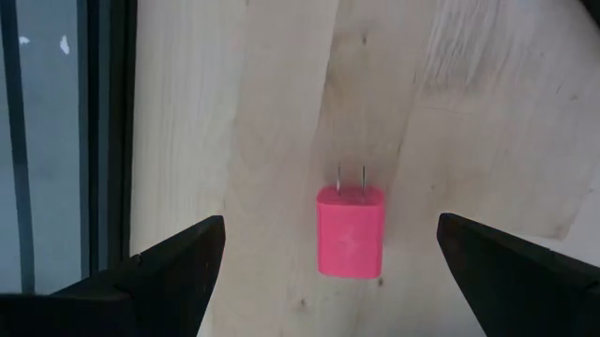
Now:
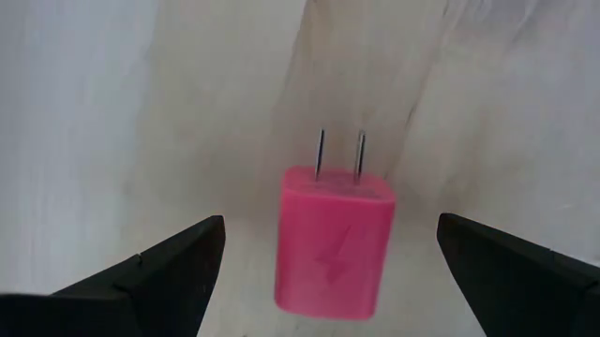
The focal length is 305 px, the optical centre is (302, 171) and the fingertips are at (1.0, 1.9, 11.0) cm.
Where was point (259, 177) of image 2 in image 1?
[303, 195]
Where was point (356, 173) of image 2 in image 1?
[363, 190]
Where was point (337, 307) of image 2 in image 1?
[355, 272]
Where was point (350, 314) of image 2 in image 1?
[364, 275]
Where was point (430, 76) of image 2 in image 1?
[409, 122]
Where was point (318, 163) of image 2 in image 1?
[338, 185]
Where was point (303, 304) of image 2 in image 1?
[334, 270]
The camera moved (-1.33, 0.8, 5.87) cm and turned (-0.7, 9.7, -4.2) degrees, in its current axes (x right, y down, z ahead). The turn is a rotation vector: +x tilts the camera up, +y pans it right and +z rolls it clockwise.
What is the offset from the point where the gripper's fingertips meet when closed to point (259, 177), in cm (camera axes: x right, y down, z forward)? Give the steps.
Same point in image 1: (303, 195)
Lens distortion: small
Corrected for the turn = (303, 195) rotated by (0.7, -9.7, 4.2) degrees = (249, 190)
Parallax in y = 190 - 177 = 13 px
Pixels from centre = 190 - 171 = 19 px
Depth = (focal length · move down - pixels from centre · move ahead) / parallax = (305 · 0.8 - 19 · 5.87) / 13 = (244 - 111.53) / 13 = 132.47 / 13 = 10.2 cm
Right of the camera = (x - centre x) · depth / focal length = (259 - 302) · 10.2 / 305 = -1.4 cm
Down from the camera = (y - centre y) · depth / focal length = (177 - 171) · 10.2 / 305 = 0.2 cm
Offset = (right, down, depth) - fingertips = (-1.4, 0.2, 10.2) - (1.0, 1.9, 11.0) = (-2.4, -1.7, -0.8) cm
Between the fingers? no
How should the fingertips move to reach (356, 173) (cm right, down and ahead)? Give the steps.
Same point in image 1: (363, 190)
Lens distortion: small
Corrected for the turn = (363, 190) rotated by (0.7, -9.7, 4.2) degrees = (309, 188)
Parallax in x = 309 - 356 = -47 px
Pixels from centre = 309 - 302 = 7 px
Depth = (focal length · move right - pixels from centre · move ahead) / parallax = (305 · (-1.33) - 7 · 5.87) / (-47) = (-405.65 - 41.09) / (-47) = -446.74 / (-47) = 9.5 cm
Right of the camera = (x - centre x) · depth / focal length = (356 - 302) · 9.5 / 305 = 1.7 cm
Down from the camera = (y - centre y) · depth / focal length = (173 - 171) · 9.5 / 305 = 0.1 cm
Offset = (right, down, depth) - fingertips = (1.7, 0.1, 9.5) - (1.0, 1.9, 11.0) = (0.7, -1.8, -1.5) cm
Between the fingers? no
